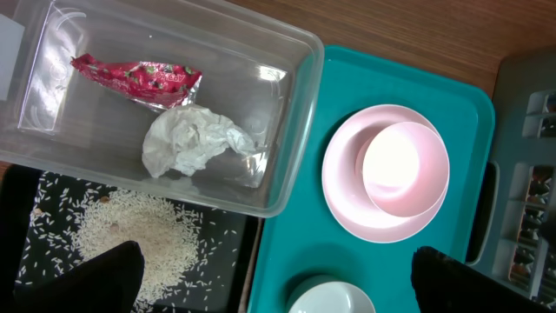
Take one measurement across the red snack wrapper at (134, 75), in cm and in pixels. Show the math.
Physical span ≈ 4.3 cm
Opposite edges: (132, 99), (136, 61)
Apparent span = √((136 − 132)² + (99 − 61)²) = 38 px
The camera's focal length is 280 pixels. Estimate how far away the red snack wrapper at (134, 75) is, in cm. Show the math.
Distance from the camera = focal length × physical span / apparent span = 280 × 4.3 / 38 = 31.7 cm
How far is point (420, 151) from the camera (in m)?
0.398
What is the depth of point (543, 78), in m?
0.368
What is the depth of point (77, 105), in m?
0.333
